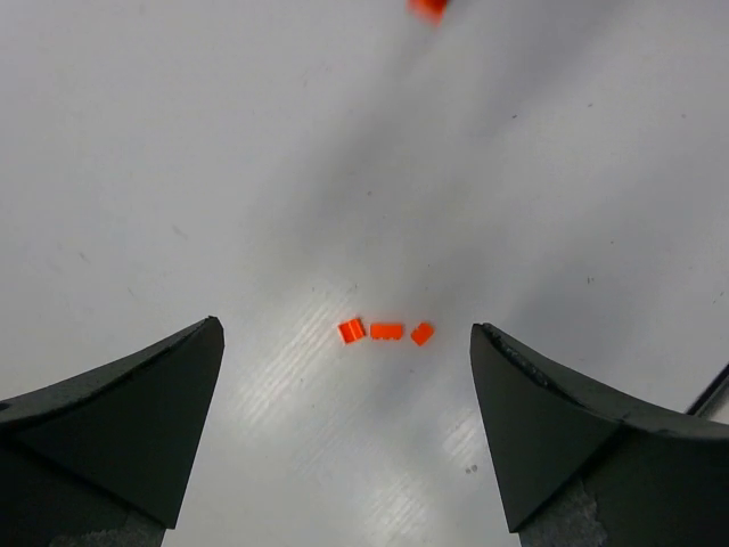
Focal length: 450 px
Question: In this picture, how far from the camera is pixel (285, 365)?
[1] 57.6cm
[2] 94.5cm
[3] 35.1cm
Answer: [3] 35.1cm

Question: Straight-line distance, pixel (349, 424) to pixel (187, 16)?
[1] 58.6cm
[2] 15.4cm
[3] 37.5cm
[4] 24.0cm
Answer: [3] 37.5cm

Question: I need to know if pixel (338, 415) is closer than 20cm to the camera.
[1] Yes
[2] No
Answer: [2] No

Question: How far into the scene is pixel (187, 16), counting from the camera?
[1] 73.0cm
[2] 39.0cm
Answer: [2] 39.0cm

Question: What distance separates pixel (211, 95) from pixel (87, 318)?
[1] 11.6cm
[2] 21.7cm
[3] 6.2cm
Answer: [2] 21.7cm

